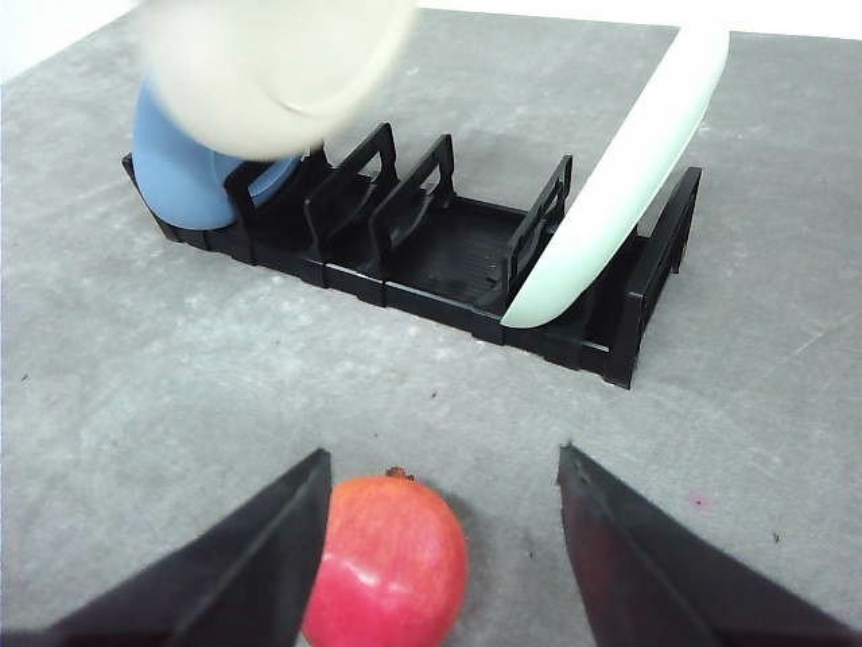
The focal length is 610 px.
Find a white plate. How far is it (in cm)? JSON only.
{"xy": [268, 68], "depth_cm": 31.3}
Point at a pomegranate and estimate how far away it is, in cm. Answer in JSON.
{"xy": [392, 558], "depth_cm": 24.3}
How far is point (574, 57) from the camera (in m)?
0.630
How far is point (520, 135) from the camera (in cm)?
54.9
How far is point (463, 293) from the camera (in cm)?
42.1
